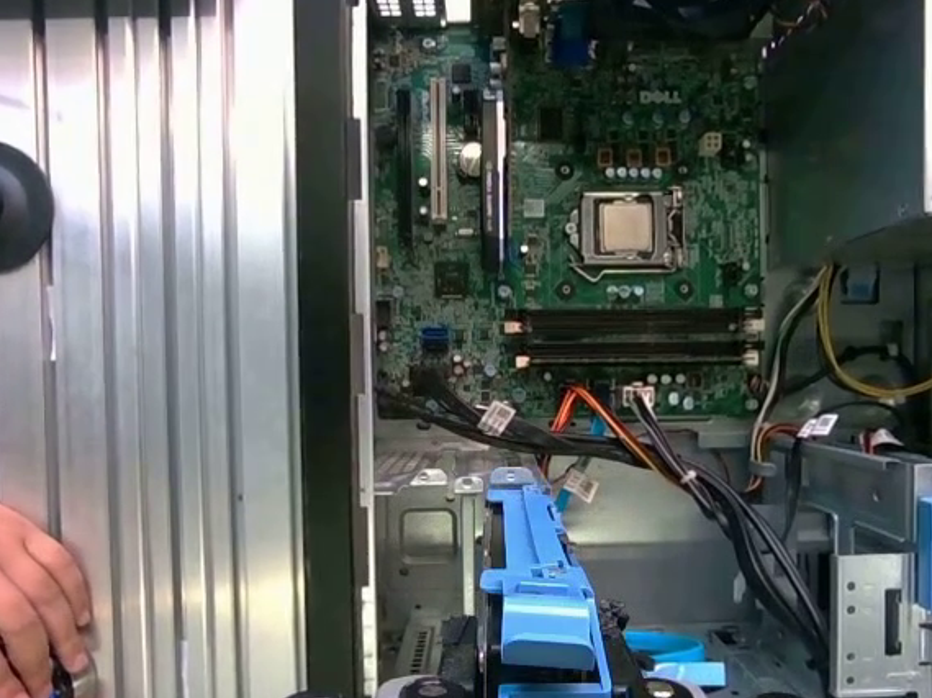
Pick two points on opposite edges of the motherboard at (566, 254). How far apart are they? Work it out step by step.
Real size ≈ 19.9 cm
Edges: (566, 64), (566, 382)
Size in the image = 382 - 64 = 318 px
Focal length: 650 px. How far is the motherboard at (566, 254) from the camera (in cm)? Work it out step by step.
Distance = focal length · real size / size in the image = 650 · 19.9 / 318 = 40.7 cm
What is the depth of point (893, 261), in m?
0.392
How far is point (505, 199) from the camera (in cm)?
33.6
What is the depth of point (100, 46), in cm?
41.1
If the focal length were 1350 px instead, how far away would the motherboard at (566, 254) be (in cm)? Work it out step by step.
Distance = focal length · real size / size in the image = 1350 · 19.9 / 318 = 84.5 cm
